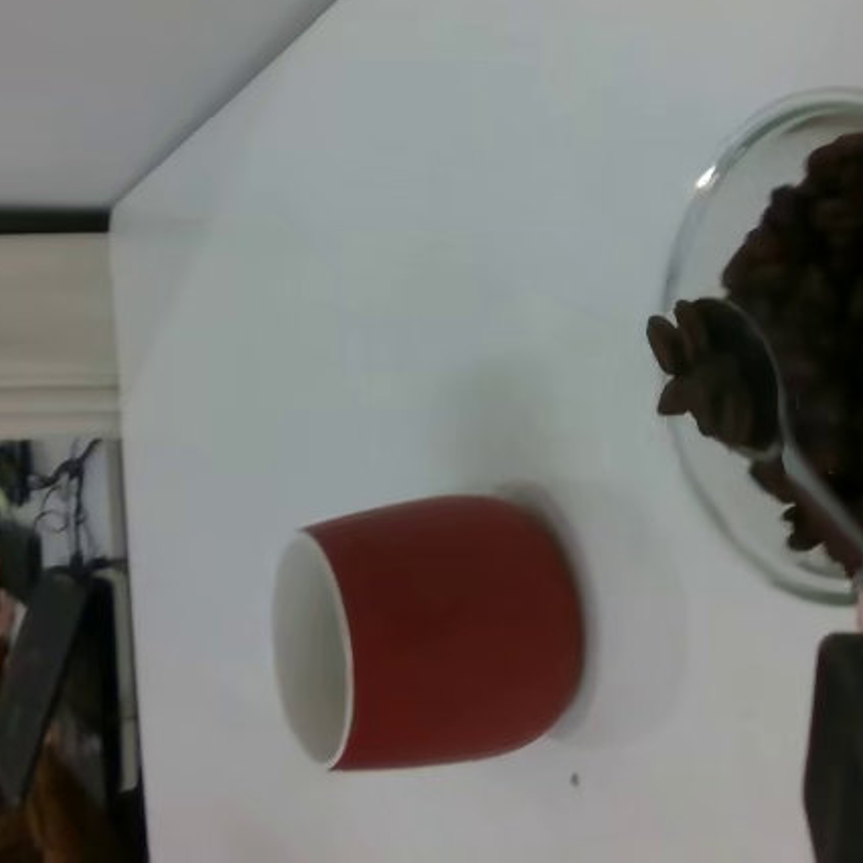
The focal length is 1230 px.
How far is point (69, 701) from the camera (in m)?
1.624
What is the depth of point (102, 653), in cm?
152.4
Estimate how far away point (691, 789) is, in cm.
37.5
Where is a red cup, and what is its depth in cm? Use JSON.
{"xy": [428, 631], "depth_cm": 39.1}
